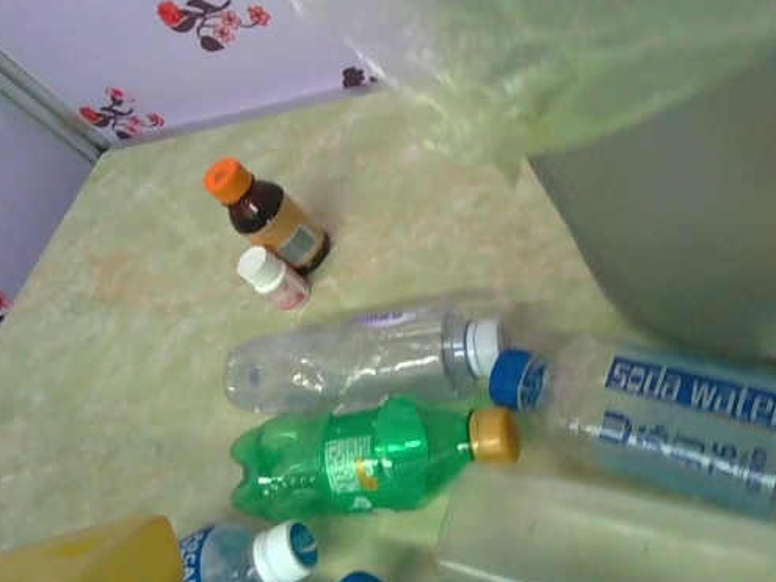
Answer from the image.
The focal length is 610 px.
<question>Should you shift left or right to be lined up with the white-capped bottle near column 422, row 353?</question>
<answer>left</answer>
<question>If I wanted my jaws lined up with the blue-labelled bottle near column 736, row 440, how far would I slide sideways in cm?</question>
<answer>right by 10.3</answer>
<question>Ignoring left-right and up-down, how far ahead of the fingers along the tool axis is the small brown orange-capped bottle near column 265, row 214 in cm? Number only.</question>
<answer>34.0</answer>
<question>What's the horizontal offset of the small brown orange-capped bottle near column 265, row 214 from the tool tip in this view in cm?</question>
<answer>left by 14.4</answer>
<question>Give me the depth of the white-capped bottle near column 422, row 353. Give it in cm. Number only.</question>
<answer>33.6</answer>
<question>Estimate how much forward motion is left before the fingertips draw level with the blue-labelled bottle near column 736, row 440. Give it in cm. Number only.</question>
<answer>12.6</answer>
